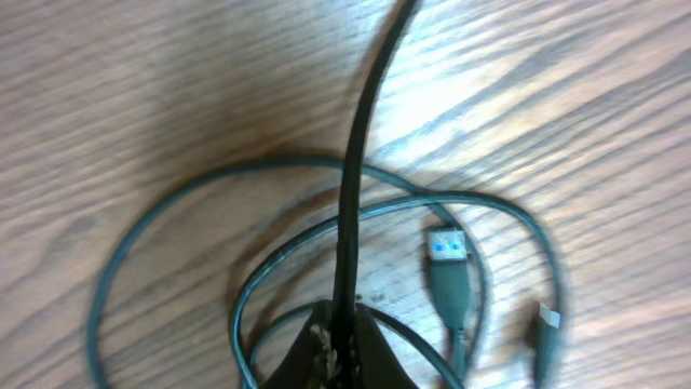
distance from the surface at [111, 220] to the USB plug seen at [448, 256] is roughly thirteen centimetres
distance from the surface at [599, 75] to the surface at [235, 205] is roughly fourteen centimetres
distance from the surface at [205, 116] to the surface at [402, 294] is roughly ten centimetres
distance from the surface at [268, 285] to the surface at [320, 29] is roughly ten centimetres
The surface at [599, 75] sits twelve centimetres from the camera.
